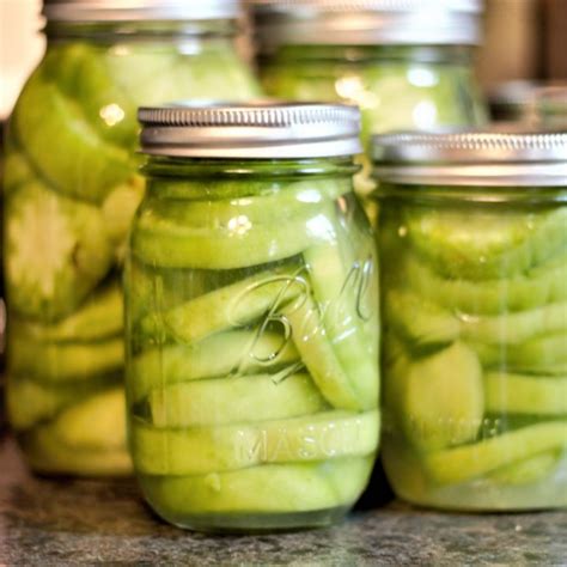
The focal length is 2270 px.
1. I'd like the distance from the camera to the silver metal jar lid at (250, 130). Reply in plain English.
The camera sees the silver metal jar lid at (250, 130) at a depth of 27.7 inches.
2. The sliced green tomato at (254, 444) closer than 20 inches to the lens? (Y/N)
N
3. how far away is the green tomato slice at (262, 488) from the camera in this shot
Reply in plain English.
As far as I can tell, the green tomato slice at (262, 488) is 28.2 inches from the camera.
